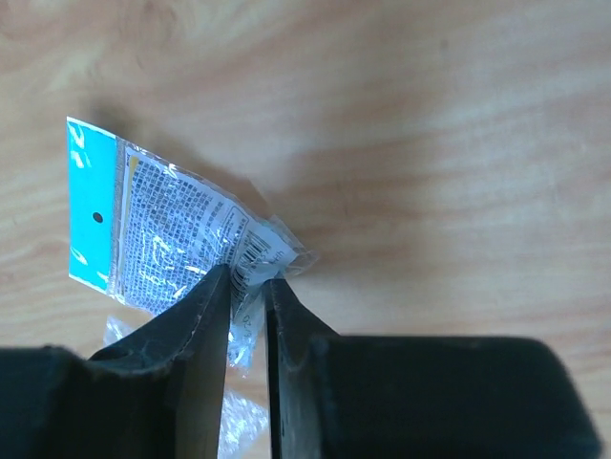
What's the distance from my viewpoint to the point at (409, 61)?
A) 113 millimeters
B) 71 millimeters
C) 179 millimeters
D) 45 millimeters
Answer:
A) 113 millimeters
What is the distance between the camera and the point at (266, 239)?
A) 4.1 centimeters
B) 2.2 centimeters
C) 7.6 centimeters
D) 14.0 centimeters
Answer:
D) 14.0 centimeters
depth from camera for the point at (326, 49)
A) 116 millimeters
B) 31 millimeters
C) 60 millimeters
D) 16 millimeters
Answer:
A) 116 millimeters
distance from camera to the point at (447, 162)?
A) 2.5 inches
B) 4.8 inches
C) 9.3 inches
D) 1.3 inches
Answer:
B) 4.8 inches
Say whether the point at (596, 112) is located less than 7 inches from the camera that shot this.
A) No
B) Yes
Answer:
B) Yes
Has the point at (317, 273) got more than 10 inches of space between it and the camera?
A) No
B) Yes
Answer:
A) No
